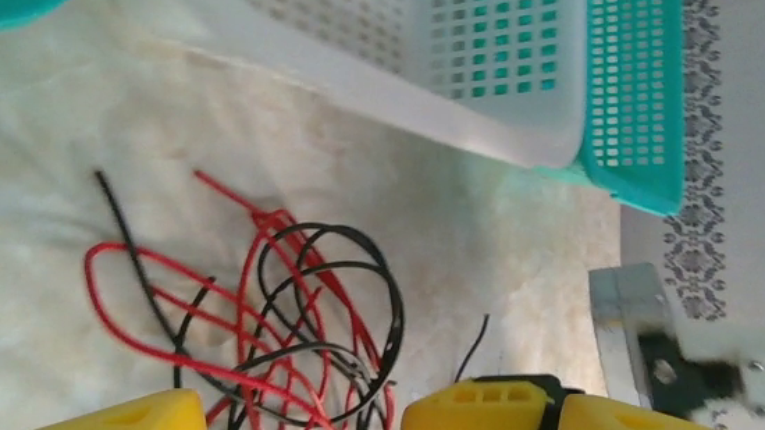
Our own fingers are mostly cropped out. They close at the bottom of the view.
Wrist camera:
Camera view: the white basket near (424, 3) left or right of the gripper?
For the white basket, it's right.
